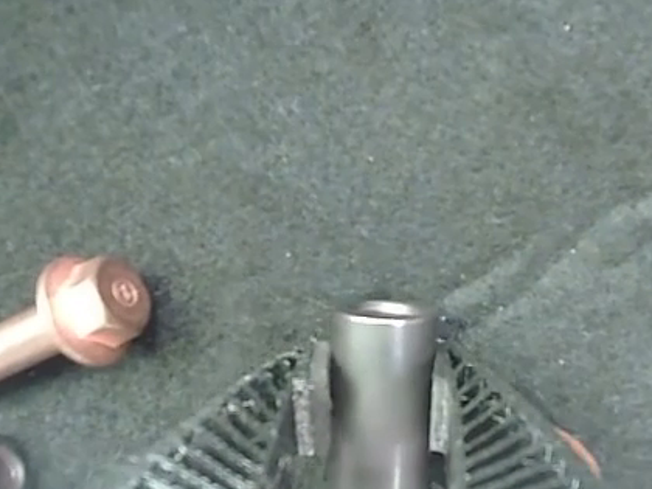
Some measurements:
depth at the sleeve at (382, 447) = 11.7 cm
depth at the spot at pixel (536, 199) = 12.4 cm
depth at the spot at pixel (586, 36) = 11.8 cm
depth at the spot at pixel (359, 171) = 13.0 cm
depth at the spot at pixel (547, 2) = 11.9 cm
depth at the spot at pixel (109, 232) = 14.3 cm
